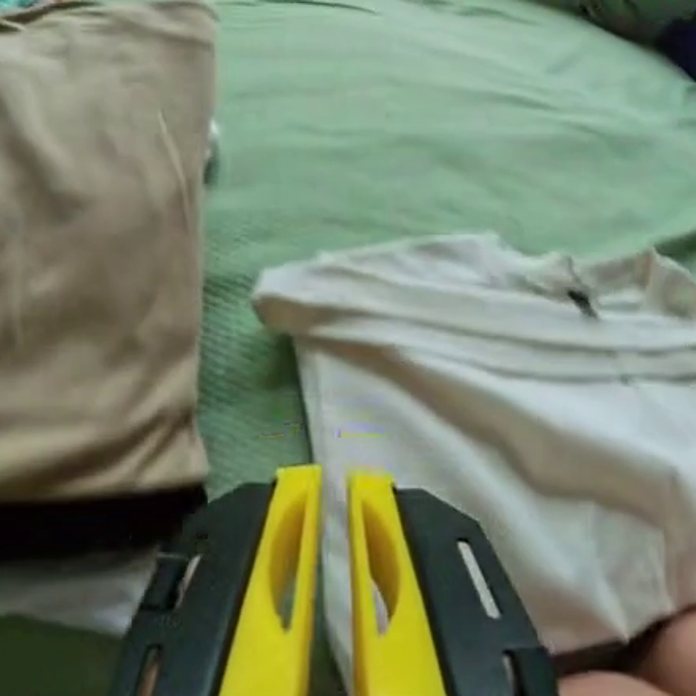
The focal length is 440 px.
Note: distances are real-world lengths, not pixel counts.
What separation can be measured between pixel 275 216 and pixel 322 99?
20.2 centimetres

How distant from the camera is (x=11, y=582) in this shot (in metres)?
0.170

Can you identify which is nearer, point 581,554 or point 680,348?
point 581,554

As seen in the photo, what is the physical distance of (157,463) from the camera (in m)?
0.200

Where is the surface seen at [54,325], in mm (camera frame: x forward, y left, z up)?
(187, 135, 19)

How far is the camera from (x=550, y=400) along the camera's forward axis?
0.997 feet

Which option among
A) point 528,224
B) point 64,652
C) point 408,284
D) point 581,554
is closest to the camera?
point 64,652

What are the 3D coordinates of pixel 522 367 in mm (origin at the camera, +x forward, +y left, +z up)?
(313, -125, -9)

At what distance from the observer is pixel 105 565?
0.189 m

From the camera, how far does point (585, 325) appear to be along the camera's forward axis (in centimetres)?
34.6

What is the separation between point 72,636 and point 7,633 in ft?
0.145

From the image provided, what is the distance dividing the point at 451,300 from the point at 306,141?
0.201 m

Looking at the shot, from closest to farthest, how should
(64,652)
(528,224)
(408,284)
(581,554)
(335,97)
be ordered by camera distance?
(64,652) < (581,554) < (408,284) < (528,224) < (335,97)

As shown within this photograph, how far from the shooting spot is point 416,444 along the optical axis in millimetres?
273

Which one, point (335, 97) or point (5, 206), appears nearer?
point (5, 206)

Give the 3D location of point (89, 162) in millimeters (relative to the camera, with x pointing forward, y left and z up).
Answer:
(213, 132, 108)

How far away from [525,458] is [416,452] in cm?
7.9

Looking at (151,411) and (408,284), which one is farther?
(408,284)

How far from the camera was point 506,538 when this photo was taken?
0.254m

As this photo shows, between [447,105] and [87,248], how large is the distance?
17.48 inches

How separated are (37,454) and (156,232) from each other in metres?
0.125

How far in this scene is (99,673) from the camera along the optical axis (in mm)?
185

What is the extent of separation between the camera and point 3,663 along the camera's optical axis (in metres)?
0.174
